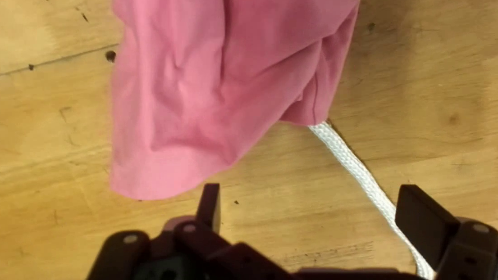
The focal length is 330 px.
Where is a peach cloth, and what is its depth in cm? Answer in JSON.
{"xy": [233, 50], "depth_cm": 23.0}
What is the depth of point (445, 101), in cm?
26.7
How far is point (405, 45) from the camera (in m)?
0.252
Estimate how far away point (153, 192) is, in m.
0.254
